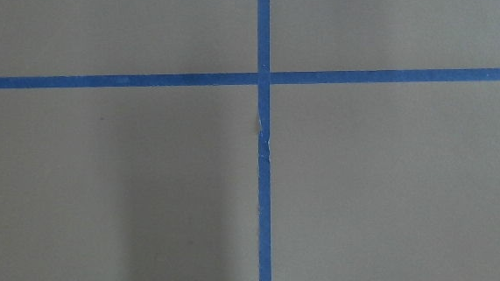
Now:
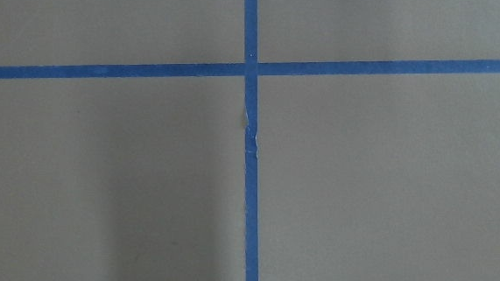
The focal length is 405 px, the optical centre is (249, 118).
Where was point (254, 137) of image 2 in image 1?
[267, 142]
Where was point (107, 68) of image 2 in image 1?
[128, 78]
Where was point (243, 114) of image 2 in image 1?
[257, 120]
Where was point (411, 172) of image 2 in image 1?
[416, 175]
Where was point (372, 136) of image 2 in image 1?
[379, 141]
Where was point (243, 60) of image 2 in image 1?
[257, 70]
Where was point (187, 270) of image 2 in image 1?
[204, 269]
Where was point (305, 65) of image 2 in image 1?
[314, 74]
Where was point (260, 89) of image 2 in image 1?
[272, 97]
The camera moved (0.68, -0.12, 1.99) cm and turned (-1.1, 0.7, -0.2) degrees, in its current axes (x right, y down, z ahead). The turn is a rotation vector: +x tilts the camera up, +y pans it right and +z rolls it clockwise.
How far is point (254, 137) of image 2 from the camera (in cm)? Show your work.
Match in image 1: (267, 142)
Lens distortion: small
Without the rotation = (267, 142) rotated by (1.1, -0.7, 0.2) degrees = (262, 134)
Disparity in x = 262 - 254 = 8 px, too small to triangulate
Depth by eye ≈ 32.2 cm
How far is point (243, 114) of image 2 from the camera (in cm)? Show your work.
Match in image 1: (257, 120)
Lens distortion: small
Without the rotation = (257, 120) rotated by (1.1, -0.7, 0.2) degrees = (252, 112)
Disparity in x = 252 - 243 = 9 px, too small to triangulate
Depth by eye ≈ 32.2 cm
